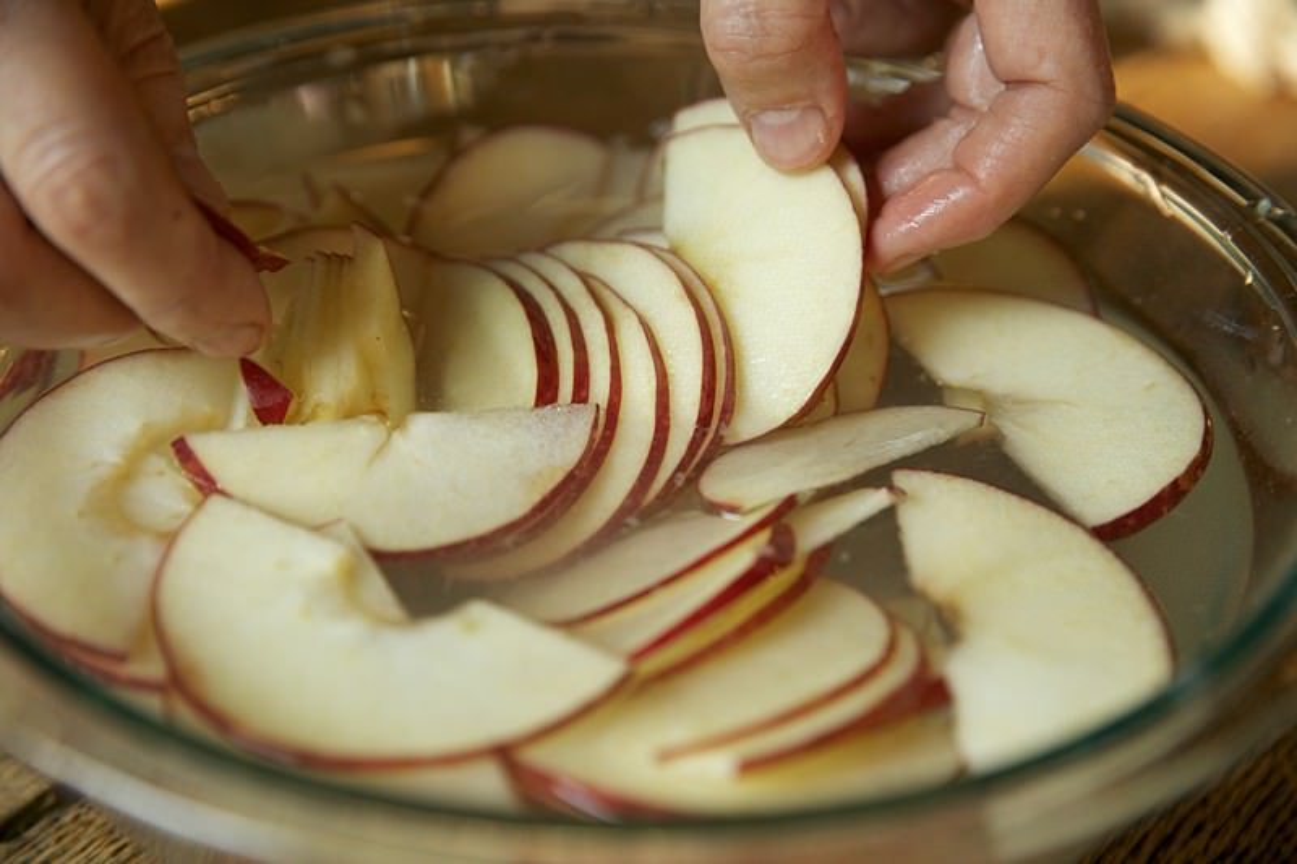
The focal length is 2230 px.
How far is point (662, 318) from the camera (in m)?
0.403
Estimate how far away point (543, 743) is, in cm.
32.2
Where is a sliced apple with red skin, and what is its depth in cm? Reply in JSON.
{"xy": [349, 655], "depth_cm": 33.3}
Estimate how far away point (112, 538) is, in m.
0.362
